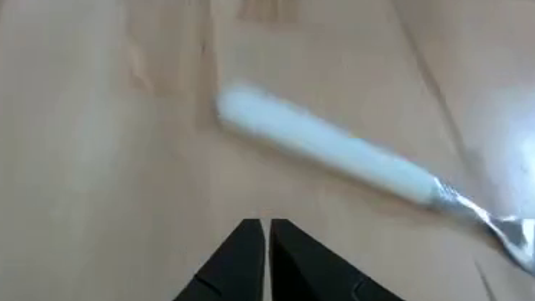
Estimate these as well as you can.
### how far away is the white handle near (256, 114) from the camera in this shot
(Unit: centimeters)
The camera is 18.3 cm from the white handle near (256, 114).

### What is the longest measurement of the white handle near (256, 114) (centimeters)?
My estimate is 9.0 cm.

